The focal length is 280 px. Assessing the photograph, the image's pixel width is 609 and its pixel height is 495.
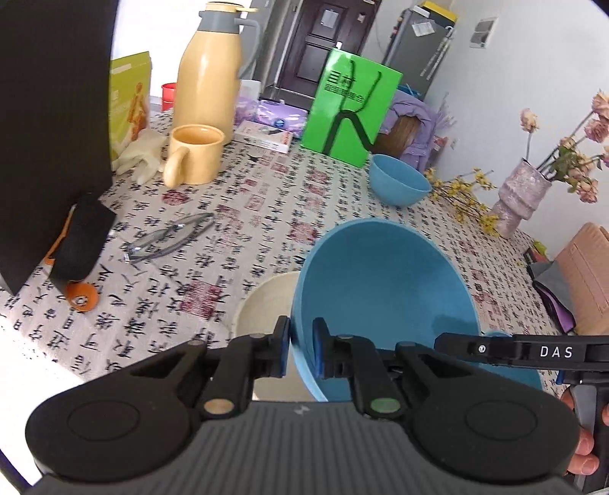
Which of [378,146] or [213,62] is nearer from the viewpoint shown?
[213,62]

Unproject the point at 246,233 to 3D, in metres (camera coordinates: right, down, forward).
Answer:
(-0.083, -0.030, 0.407)

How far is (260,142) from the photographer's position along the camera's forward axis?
0.62 meters

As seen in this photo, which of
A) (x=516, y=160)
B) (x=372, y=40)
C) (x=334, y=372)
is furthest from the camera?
(x=372, y=40)

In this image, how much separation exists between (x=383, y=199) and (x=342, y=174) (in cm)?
11.8

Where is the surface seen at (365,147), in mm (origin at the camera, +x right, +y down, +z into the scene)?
(156, -269, 672)

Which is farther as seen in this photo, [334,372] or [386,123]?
[386,123]

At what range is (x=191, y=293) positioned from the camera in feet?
1.01

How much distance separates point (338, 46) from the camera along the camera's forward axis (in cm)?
378.2

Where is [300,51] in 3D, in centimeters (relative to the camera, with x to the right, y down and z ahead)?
(-4.9, -338.9, 390.3)

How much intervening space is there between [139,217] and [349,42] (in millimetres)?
4910

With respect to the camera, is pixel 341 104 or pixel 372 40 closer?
pixel 341 104

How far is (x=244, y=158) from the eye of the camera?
0.57 meters

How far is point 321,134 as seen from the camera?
67.1 cm

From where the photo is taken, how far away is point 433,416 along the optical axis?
5.2cm

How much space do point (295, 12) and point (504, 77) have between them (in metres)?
3.68

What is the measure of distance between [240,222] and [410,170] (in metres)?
0.44

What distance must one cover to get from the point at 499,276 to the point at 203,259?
0.62m

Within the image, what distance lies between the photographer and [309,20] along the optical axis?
3526mm

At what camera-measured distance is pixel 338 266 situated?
7.93 inches

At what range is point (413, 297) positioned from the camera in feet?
0.71

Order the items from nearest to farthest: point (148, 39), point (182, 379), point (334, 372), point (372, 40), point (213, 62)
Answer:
point (182, 379), point (334, 372), point (213, 62), point (148, 39), point (372, 40)

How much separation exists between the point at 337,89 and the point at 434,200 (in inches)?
15.53
